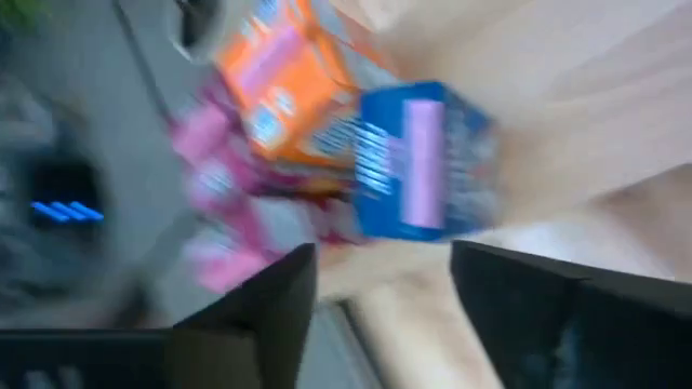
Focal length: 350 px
The camera sees the blue box at (421, 162) at a depth of 16.7 centimeters.
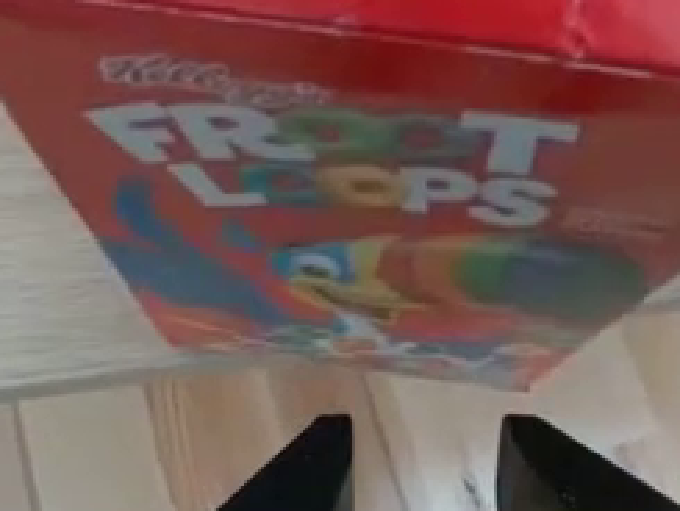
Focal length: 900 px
The camera sees the spot at (68, 256) at a depth of 18.1 centimeters.
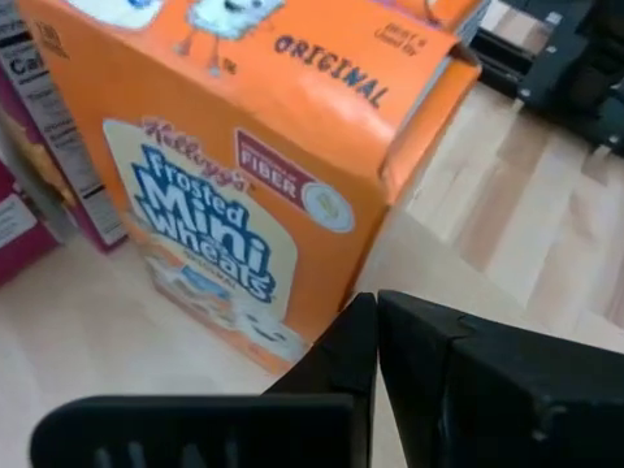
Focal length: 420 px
The camera sees the orange box at (228, 195) at a depth of 8.0 centimeters.
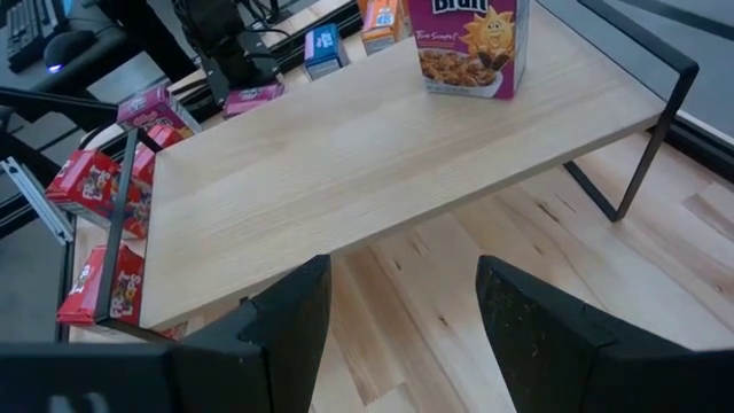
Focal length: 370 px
The camera sees the spot at (200, 181) at a depth of 34.1 centimeters.
